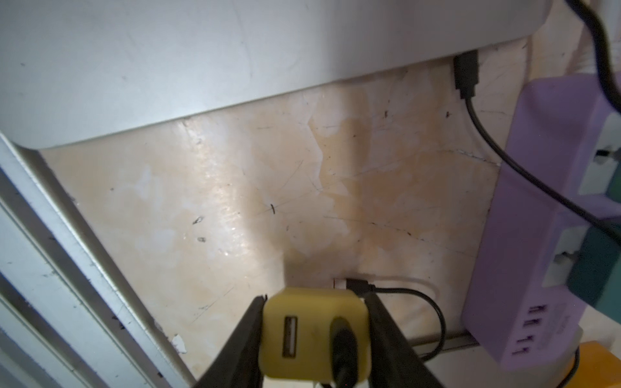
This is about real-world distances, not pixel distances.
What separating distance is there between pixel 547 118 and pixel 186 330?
0.216 metres

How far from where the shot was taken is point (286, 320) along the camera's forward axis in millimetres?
74

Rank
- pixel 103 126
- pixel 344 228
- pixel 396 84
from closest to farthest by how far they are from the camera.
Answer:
pixel 103 126, pixel 396 84, pixel 344 228

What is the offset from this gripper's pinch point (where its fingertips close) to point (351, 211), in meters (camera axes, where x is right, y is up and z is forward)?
(0.021, 0.040, 0.024)

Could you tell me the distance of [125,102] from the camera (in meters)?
0.078

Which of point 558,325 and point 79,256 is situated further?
point 558,325

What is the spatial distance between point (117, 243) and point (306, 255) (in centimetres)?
9.4

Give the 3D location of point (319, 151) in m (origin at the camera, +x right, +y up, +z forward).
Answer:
(0.004, 0.018, 0.106)

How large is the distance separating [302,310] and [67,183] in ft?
0.373

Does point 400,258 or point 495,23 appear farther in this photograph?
point 400,258

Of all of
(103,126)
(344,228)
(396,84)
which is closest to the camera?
(103,126)

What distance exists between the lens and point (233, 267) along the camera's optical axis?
0.393ft

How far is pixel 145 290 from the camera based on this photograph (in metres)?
0.117

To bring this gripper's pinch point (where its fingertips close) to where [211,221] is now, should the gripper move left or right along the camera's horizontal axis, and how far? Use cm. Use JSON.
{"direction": "left", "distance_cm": 5.2}

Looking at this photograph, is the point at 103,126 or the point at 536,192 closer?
the point at 103,126

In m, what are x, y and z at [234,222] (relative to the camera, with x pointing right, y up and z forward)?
(-0.040, -0.015, 0.112)

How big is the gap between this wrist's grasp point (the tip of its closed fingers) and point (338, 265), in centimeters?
3.8

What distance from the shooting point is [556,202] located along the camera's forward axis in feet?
0.328

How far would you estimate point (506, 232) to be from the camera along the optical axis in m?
0.123

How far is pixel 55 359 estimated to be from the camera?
12.0 centimetres

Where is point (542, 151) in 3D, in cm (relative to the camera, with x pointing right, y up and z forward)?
(11.0, 1.8, 10.4)

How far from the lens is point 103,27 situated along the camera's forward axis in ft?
0.233

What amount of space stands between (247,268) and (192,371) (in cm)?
8.2

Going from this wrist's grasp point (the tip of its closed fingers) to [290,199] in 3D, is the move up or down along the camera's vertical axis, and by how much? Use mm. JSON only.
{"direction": "up", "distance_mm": 47}

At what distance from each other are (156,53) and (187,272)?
96 mm

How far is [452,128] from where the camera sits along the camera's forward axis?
0.368 ft

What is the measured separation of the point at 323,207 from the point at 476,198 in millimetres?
91
